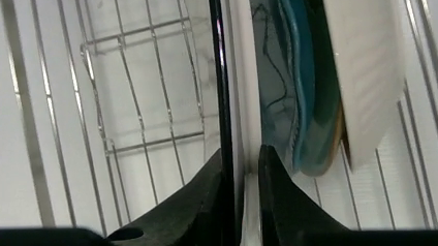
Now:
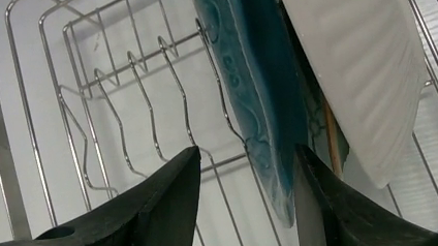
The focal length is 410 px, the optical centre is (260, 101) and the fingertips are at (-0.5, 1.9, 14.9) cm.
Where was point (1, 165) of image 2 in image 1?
[24, 110]
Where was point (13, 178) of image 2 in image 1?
[32, 121]
